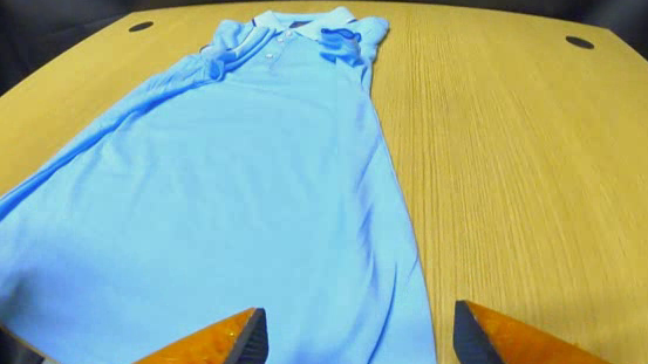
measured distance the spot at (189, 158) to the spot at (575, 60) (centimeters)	55
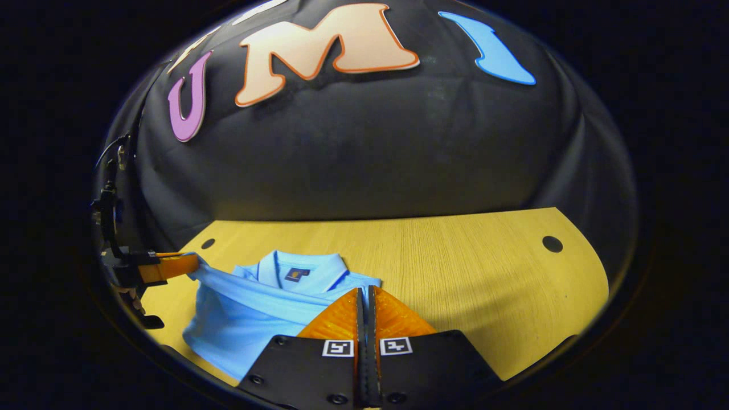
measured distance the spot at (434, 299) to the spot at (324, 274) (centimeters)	17
